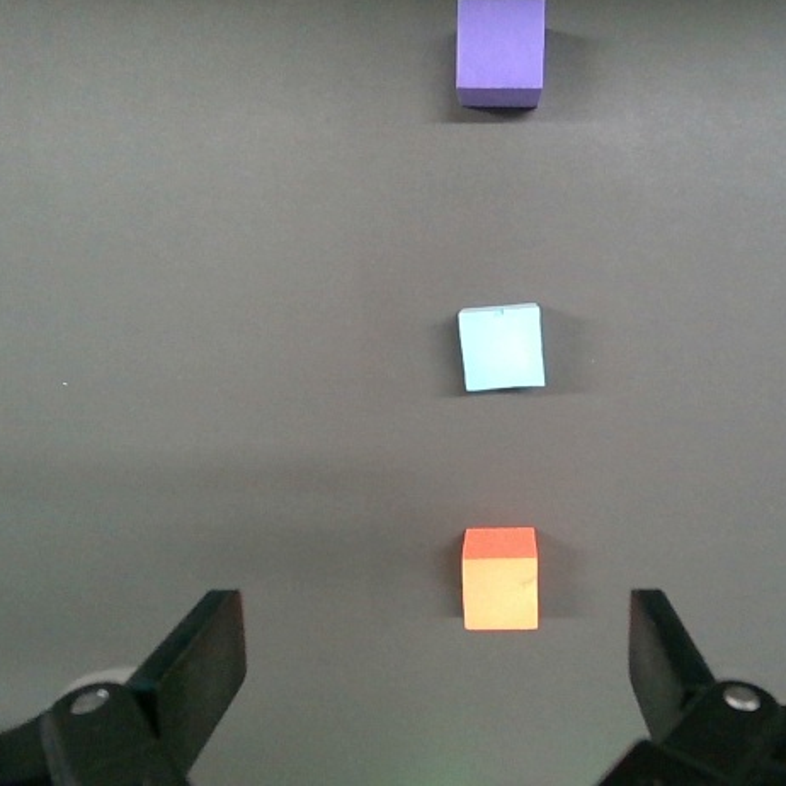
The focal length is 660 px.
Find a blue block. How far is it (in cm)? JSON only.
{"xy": [502, 346], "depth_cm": 49.1}
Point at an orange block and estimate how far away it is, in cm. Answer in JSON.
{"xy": [502, 575], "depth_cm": 52.7}
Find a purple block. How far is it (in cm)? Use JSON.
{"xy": [502, 51], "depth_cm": 45.8}
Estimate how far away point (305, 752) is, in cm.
63.5
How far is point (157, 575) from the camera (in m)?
0.611
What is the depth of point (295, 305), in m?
0.560
